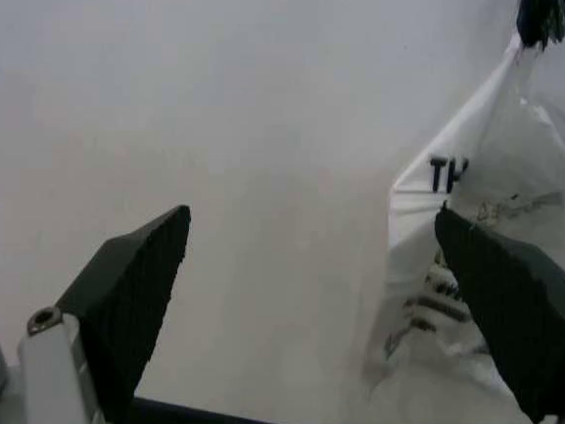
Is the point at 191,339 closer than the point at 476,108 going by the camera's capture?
No

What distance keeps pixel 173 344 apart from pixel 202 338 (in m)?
0.050

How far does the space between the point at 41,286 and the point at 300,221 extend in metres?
0.426

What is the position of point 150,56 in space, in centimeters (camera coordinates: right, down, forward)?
(-17.4, -15.4, 42.2)

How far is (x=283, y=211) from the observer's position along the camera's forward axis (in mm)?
468

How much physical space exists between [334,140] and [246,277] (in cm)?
20.5

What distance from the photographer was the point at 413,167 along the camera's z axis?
41.6cm

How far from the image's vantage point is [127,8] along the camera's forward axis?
40.8 centimetres

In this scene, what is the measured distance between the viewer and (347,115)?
432 mm

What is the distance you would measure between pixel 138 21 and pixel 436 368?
1.896 ft

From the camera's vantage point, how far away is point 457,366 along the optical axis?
49.1 cm

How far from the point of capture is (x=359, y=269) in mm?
485

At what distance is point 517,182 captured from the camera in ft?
1.373

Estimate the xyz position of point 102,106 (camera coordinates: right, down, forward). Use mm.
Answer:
(-248, -109, 439)

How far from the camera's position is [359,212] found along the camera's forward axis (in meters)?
0.465

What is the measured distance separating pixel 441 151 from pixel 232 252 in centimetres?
31.1

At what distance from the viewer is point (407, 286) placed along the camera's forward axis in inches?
17.81

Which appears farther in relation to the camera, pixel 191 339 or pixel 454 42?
pixel 191 339

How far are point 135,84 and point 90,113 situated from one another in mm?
73

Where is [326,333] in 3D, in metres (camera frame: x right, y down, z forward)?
(0.073, 0.148, 0.517)
